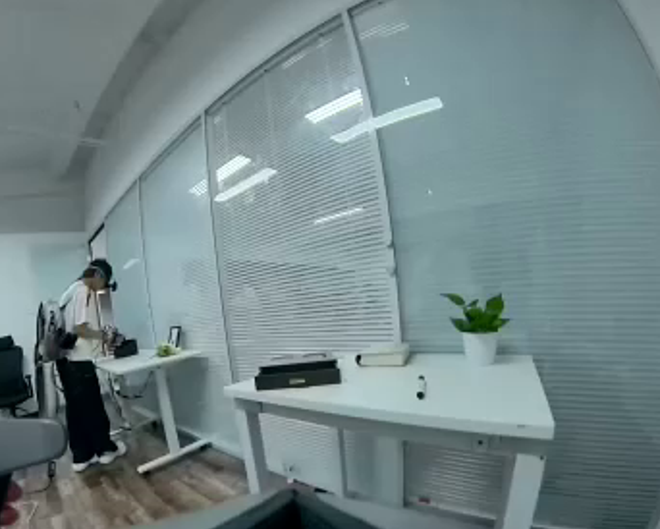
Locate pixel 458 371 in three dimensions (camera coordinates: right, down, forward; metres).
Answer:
(0.361, 0.277, 0.735)

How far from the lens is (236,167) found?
1705mm

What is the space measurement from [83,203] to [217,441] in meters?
3.90

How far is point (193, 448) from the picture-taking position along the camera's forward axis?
5.401 feet

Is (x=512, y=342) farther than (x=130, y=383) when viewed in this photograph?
No

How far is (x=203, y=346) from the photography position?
1.83 meters

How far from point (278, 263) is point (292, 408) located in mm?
919

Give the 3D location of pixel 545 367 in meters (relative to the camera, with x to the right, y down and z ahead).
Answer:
(0.740, 0.301, 0.834)

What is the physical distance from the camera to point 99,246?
10.644 ft

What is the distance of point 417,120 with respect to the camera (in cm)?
115.3

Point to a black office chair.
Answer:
(10, 377)

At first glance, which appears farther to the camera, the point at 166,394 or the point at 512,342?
the point at 166,394

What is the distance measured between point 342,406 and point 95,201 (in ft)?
13.46

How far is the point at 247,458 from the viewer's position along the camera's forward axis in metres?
0.74

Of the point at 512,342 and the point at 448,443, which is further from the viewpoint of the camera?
the point at 512,342

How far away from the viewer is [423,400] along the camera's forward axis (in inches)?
21.16

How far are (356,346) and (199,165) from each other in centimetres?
157.5

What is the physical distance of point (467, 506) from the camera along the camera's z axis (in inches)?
34.41
